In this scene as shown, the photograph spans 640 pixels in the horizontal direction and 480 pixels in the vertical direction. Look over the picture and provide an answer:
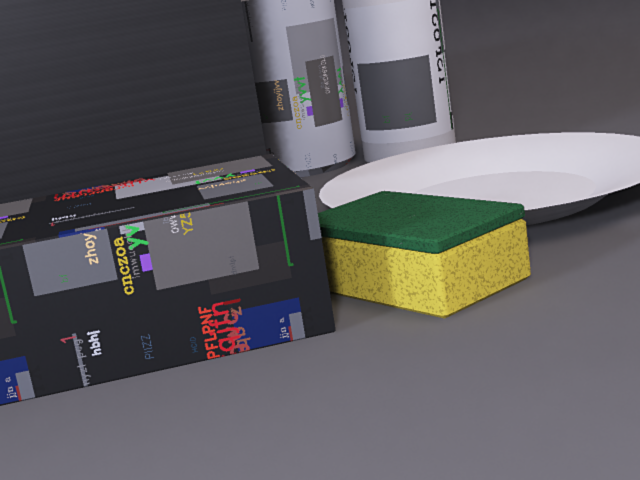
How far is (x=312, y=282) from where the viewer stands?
1.282ft

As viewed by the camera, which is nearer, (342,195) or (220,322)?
(220,322)

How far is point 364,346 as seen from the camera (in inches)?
14.91

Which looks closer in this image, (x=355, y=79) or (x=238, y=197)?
(x=238, y=197)

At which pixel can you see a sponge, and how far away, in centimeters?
(424, 250), 38.9 centimeters

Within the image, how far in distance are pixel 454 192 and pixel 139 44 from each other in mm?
199

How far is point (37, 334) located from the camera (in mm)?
372

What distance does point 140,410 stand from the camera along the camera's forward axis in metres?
0.352

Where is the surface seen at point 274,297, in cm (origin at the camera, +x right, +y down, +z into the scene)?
(-1.8, 2.3, 38.9)

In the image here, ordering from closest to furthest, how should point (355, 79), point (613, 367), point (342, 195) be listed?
point (613, 367)
point (342, 195)
point (355, 79)

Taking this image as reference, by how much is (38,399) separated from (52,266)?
0.171 feet

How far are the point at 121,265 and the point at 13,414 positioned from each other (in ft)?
0.221

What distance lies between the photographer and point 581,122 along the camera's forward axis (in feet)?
2.487

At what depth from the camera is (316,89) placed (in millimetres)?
698

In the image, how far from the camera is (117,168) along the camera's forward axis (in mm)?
535

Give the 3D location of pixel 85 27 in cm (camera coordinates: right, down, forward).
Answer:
(-12.2, -11.1, 51.5)

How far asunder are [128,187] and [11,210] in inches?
2.00

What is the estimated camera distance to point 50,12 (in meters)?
0.508
